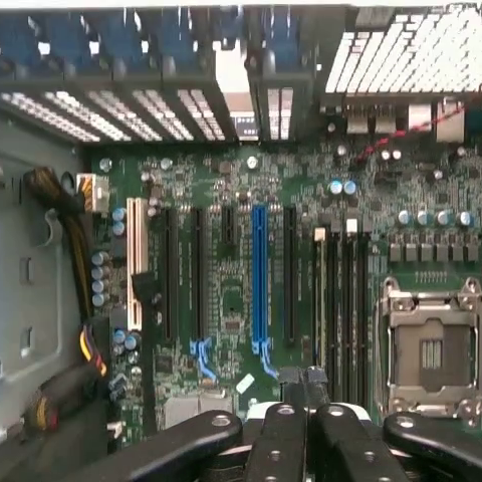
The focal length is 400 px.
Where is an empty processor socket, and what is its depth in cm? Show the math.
Location: (431, 346)
Opposite edges: (434, 292), (437, 416)
Apparent size = √((437 − 434)² + (416 − 292)²) = 124 px
Physical size ≈ 8.3 cm
Distance from the camera = focal length × physical size / apparent size = 400 × 8.3 / 124 = 26.8 cm
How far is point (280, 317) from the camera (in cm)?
27.0
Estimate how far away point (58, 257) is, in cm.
24.3
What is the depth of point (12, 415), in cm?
19.9
